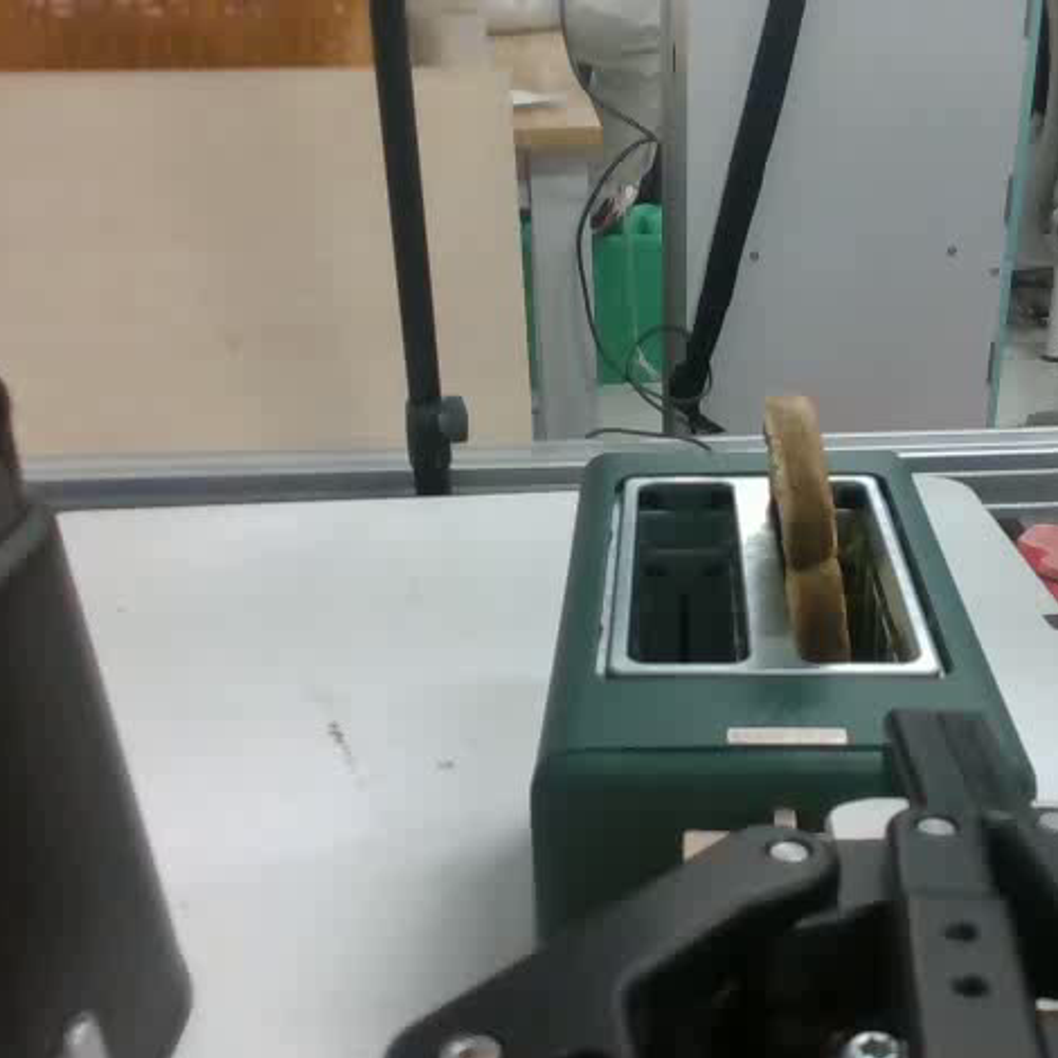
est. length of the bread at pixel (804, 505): 0.075 m.
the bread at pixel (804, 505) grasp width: 0.015 m.
